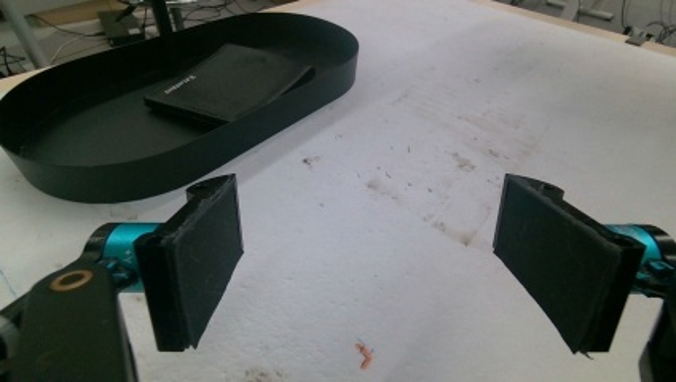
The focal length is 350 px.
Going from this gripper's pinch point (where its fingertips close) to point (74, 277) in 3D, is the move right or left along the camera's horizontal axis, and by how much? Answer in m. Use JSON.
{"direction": "left", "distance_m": 0.058}

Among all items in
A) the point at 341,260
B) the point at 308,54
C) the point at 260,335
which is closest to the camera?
the point at 260,335

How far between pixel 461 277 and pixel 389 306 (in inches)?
1.80

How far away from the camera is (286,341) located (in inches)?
6.28

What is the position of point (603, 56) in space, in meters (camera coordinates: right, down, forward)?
(0.347, -0.177, 0.449)

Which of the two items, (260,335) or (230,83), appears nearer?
(260,335)

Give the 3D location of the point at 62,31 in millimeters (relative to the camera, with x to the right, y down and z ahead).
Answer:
(-1485, -866, 1853)

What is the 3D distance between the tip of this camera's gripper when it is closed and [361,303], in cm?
8.0

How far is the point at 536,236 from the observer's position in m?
0.09

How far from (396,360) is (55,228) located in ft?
0.66

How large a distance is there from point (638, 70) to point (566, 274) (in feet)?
1.63

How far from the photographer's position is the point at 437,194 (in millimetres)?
237

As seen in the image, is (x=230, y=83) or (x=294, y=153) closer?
(x=294, y=153)

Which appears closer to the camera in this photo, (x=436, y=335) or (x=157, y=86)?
(x=436, y=335)

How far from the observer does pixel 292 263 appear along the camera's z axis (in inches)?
7.50

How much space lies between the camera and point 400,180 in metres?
0.24

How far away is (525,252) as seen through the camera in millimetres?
93

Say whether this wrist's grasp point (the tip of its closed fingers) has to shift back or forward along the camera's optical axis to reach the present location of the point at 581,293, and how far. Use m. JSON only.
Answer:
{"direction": "back", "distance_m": 0.041}

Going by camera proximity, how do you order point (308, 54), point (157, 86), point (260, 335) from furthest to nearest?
point (308, 54), point (157, 86), point (260, 335)

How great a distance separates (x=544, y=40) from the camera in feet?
1.57

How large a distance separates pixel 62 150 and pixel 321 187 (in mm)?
187

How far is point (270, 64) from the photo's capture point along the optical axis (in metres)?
0.33

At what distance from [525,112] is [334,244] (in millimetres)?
244

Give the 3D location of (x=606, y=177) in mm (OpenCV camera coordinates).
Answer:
(206, -11, 263)

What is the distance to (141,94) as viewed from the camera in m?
0.30

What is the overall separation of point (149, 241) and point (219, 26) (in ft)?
1.13

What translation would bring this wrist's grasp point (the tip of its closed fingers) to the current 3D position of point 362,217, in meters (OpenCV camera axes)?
(0.006, 0.009, 0.105)
